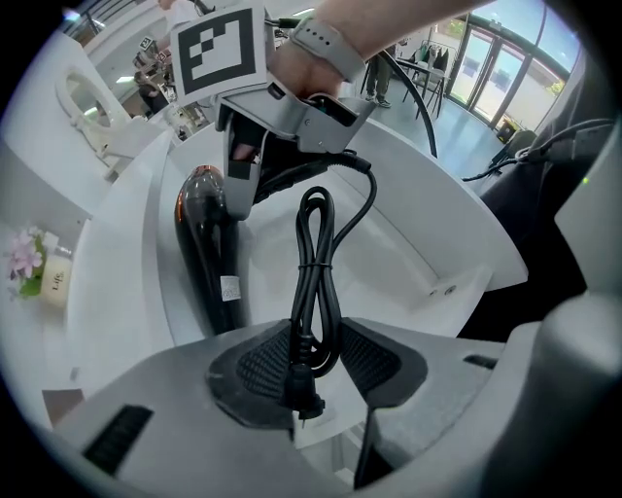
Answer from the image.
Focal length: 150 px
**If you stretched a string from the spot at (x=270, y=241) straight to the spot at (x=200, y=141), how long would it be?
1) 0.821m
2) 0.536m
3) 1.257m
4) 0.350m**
4) 0.350m

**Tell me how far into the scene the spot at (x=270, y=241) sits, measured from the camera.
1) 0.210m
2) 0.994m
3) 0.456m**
1) 0.210m

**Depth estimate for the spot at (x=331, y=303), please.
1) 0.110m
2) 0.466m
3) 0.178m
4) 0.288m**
1) 0.110m

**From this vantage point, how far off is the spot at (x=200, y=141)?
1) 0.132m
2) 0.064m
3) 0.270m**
3) 0.270m

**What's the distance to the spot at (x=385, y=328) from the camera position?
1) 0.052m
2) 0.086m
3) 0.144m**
2) 0.086m

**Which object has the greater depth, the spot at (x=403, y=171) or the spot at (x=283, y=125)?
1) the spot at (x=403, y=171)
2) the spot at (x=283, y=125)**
1) the spot at (x=403, y=171)

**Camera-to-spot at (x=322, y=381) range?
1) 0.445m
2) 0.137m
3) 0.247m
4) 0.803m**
2) 0.137m

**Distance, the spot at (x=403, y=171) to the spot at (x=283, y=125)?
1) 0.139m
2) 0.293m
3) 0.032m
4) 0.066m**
1) 0.139m

